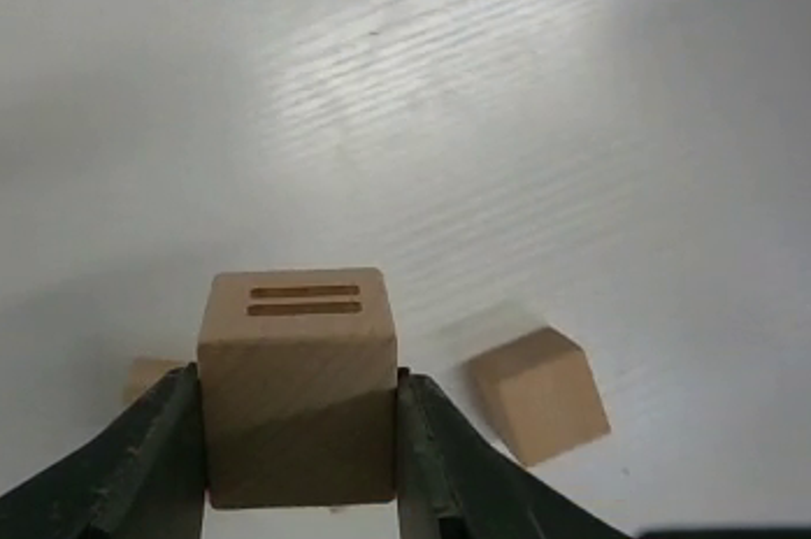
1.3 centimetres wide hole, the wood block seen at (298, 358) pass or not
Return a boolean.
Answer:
false
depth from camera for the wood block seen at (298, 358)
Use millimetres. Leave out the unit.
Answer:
134
